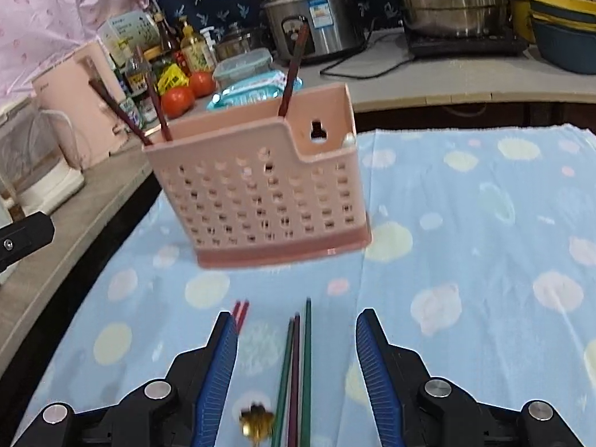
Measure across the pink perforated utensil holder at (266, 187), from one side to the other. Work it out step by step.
Real size ≈ 15.7 cm
Opposite edges: (243, 106), (273, 264)
Size in pixels = √((273 − 243)² + (264 − 106)²) = 161 px
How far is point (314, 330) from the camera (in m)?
0.281
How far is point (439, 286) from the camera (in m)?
0.280
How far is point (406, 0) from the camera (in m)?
0.646
